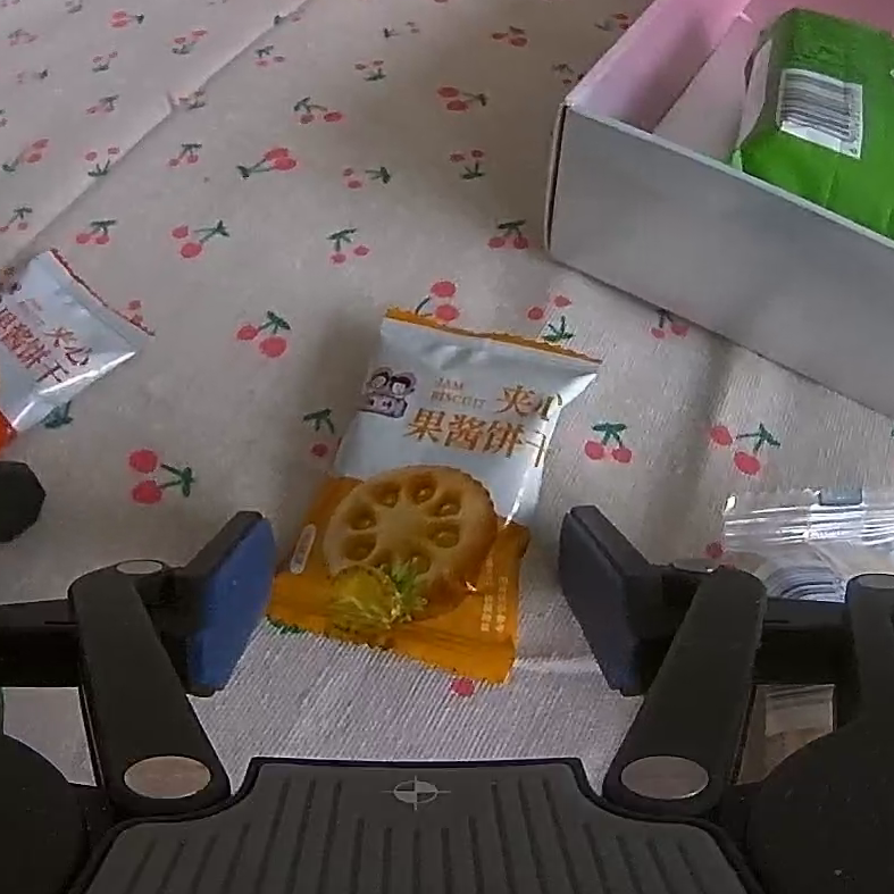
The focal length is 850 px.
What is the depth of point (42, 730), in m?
0.135
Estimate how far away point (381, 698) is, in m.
0.143
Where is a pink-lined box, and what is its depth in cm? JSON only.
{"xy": [653, 214], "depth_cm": 18.2}
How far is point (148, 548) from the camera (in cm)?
16.4
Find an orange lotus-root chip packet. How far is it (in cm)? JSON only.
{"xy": [407, 552], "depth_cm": 14.8}
